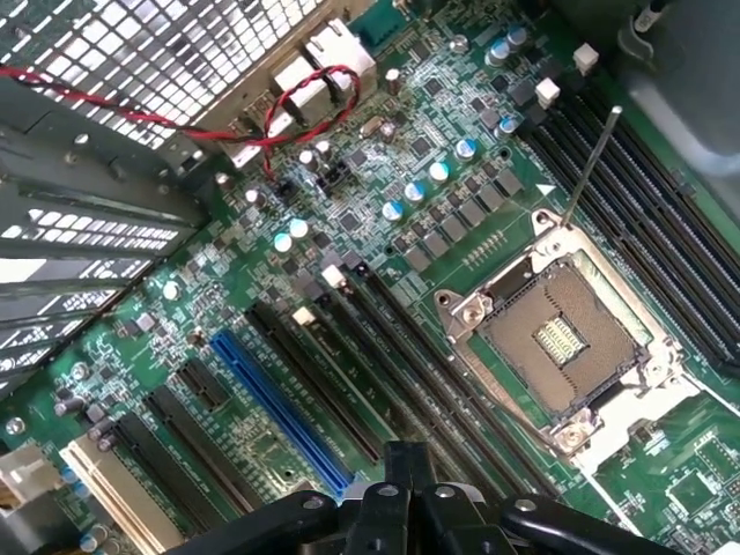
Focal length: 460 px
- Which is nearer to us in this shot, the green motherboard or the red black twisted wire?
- The red black twisted wire
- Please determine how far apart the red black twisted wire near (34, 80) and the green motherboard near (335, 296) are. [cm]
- 12.9 cm
